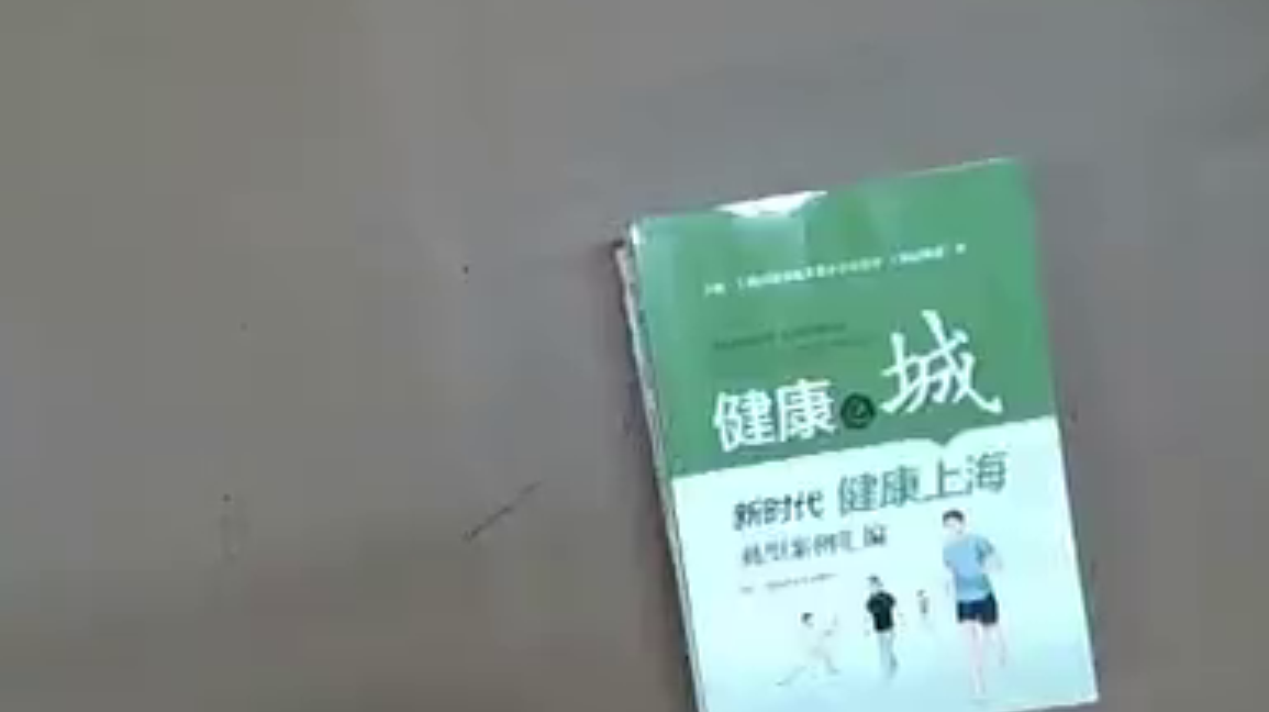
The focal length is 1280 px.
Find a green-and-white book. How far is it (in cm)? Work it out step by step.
Position in the image: (855, 449)
Opposite edges: (658, 489), (1059, 429)
Size in pixels = sqrt((1059 - 658)^2 + (489 - 429)^2) = 405 px
Real size: about 17.8 cm
Distance = focal length * real size / size in pixels = 1280 * 17.8 / 405 = 56.3 cm
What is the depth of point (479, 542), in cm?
60.3
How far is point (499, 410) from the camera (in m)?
0.599
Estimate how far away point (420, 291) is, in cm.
59.5
